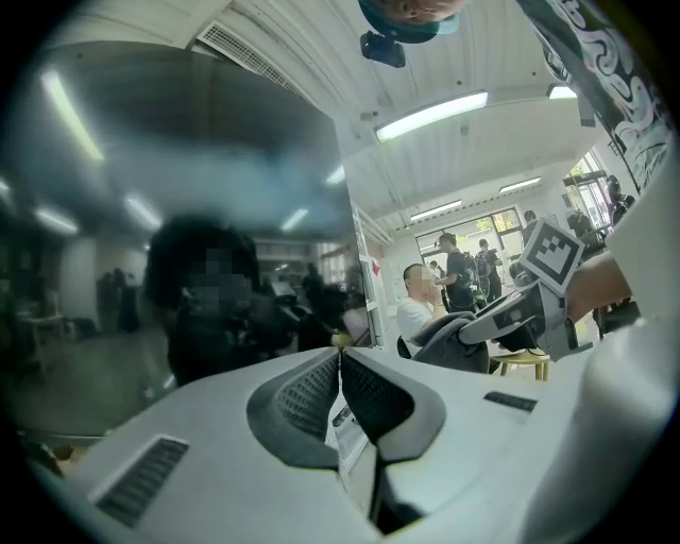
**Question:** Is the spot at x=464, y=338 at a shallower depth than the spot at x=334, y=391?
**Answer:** No.

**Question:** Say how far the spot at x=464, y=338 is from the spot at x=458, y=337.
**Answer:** 0.011 m.

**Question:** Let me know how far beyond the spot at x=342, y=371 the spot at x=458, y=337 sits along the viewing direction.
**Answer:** 0.090 m.

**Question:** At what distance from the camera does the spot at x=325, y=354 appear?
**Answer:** 0.096 m.

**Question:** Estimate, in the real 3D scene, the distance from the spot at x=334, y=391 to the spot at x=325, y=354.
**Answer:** 0.032 m.

